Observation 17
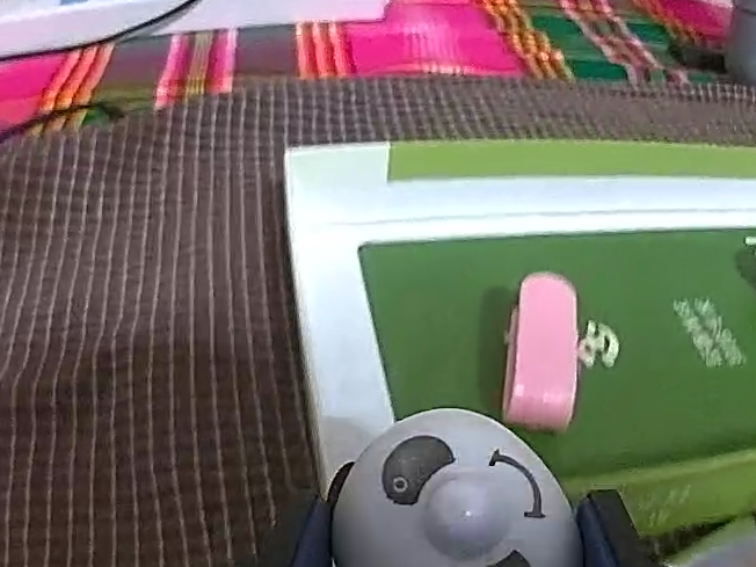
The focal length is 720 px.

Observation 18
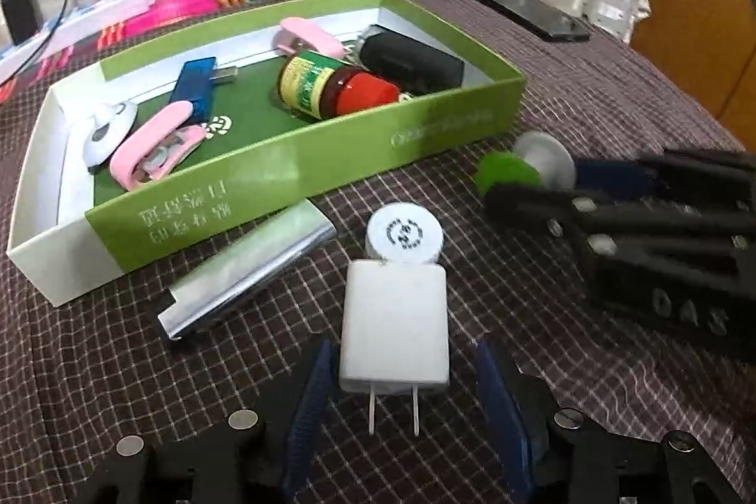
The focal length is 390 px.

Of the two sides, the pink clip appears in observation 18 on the left.
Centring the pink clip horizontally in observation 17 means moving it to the left.
